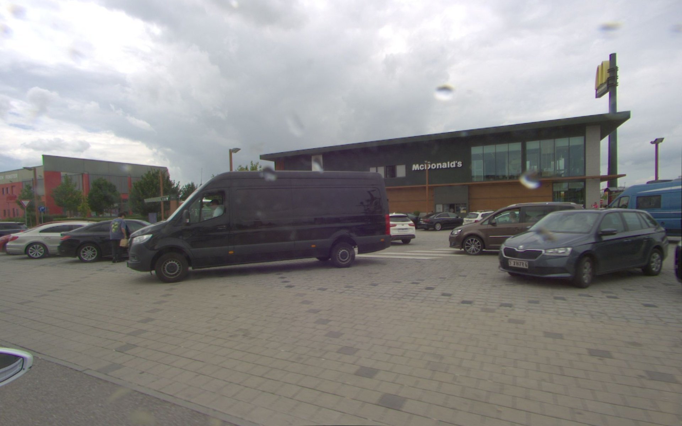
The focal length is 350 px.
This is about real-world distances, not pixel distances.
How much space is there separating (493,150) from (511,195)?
5091 mm

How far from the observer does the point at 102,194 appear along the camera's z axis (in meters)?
59.8

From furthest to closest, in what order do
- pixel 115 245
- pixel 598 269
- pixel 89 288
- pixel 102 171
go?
pixel 102 171 → pixel 115 245 → pixel 89 288 → pixel 598 269

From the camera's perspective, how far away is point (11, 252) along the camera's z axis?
52.1 ft

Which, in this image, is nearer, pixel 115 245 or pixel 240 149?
pixel 115 245

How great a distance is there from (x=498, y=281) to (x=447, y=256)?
4.04 metres

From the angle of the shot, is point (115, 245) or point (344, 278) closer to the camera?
point (344, 278)

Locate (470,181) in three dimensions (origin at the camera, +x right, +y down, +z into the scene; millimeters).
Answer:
(14044, -3994, 37955)

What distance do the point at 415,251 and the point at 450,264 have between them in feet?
11.4

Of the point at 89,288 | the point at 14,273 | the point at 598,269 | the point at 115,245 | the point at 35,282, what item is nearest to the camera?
the point at 598,269

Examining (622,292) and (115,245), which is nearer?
(622,292)

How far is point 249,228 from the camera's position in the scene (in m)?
8.68

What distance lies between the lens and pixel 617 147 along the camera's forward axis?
4460 centimetres

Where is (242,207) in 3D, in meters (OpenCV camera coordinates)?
(-2.47, -0.29, 8.69)

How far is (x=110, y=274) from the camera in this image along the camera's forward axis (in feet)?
30.8

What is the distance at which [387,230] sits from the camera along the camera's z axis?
1017cm

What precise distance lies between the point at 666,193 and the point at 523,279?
11.5m

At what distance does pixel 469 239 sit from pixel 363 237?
426cm

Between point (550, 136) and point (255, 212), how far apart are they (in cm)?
3509

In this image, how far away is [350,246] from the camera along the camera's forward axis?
32.0 feet

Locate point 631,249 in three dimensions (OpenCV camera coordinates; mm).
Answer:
(5834, 574, 7026)

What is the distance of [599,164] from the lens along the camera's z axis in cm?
3267

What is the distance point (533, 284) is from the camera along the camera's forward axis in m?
7.07
